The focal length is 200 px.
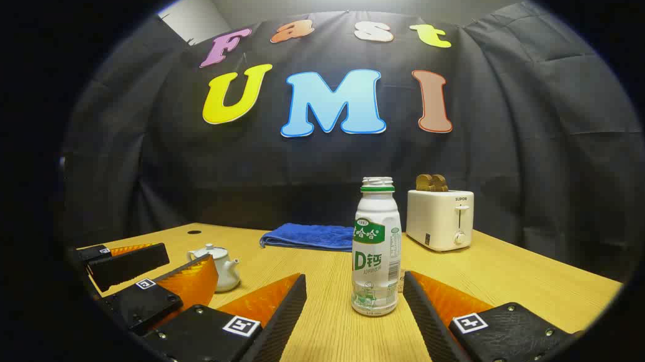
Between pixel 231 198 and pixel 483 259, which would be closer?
pixel 483 259

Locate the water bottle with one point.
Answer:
(377, 255)

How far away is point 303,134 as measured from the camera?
643 millimetres

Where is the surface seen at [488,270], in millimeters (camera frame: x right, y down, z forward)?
(323, 203, 246)

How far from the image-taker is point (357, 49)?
63.6 centimetres

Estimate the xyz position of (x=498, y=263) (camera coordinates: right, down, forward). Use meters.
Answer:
(0.376, 0.203, 0.261)

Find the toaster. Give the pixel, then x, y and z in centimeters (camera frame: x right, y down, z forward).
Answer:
(442, 220), at (27.7, 10.5, 38.8)

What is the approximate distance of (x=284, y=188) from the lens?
670 mm

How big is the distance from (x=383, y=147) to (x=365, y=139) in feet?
0.225

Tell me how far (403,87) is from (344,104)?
23.7cm

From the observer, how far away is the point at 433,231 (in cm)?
40.9

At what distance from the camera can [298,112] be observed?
2.115 feet

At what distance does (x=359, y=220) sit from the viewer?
207mm

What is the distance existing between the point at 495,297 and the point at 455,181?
0.526 meters

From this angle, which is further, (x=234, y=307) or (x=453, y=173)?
(x=453, y=173)

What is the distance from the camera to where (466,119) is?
1.880ft

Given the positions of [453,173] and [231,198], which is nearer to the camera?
[453,173]

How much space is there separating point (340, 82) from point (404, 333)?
78.4 centimetres

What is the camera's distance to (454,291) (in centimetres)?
8.8
